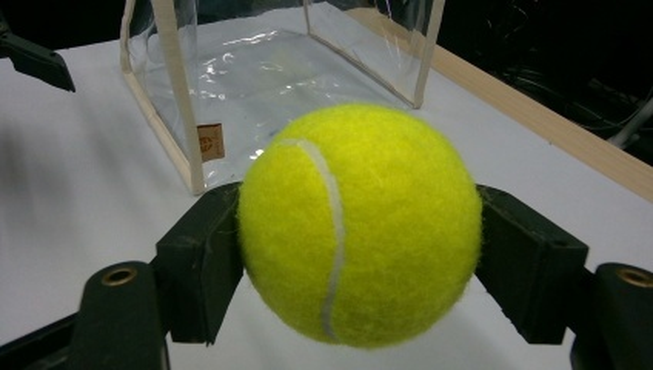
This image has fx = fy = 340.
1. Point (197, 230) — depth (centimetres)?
6.9
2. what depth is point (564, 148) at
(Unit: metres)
0.366
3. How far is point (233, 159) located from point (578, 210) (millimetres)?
297
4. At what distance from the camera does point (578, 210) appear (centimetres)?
27.9
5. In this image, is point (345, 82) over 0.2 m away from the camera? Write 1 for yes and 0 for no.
1
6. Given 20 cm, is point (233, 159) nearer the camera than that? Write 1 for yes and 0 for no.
0
